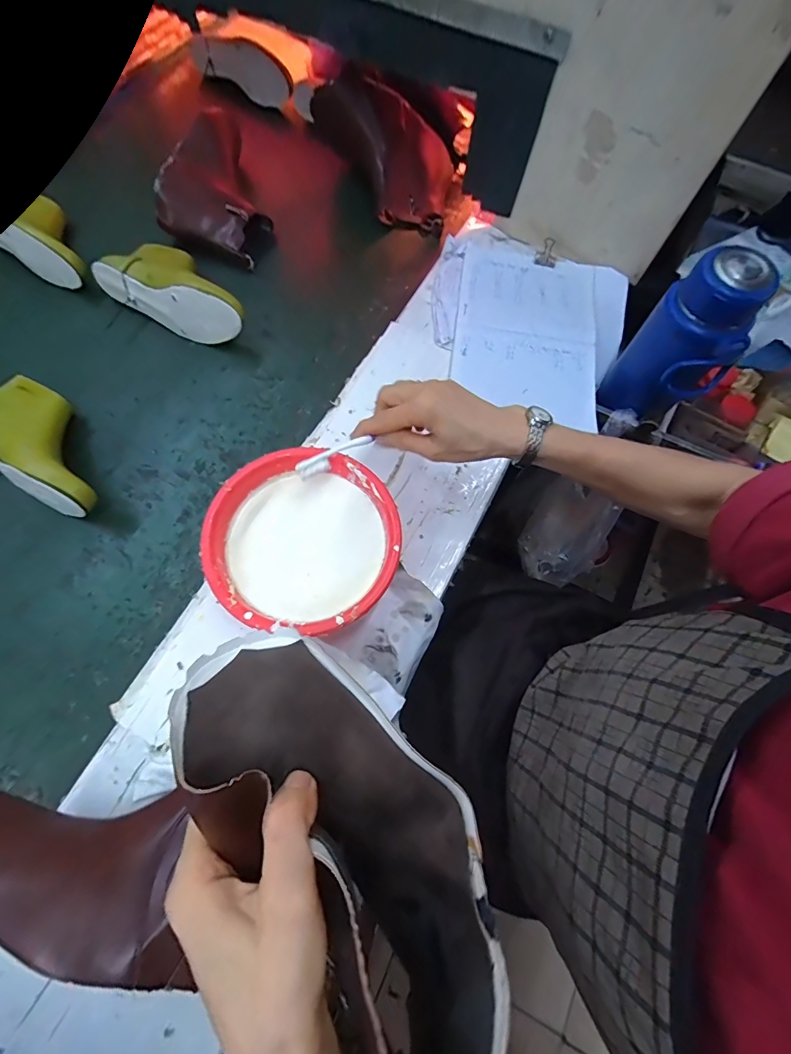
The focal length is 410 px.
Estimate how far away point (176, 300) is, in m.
0.562
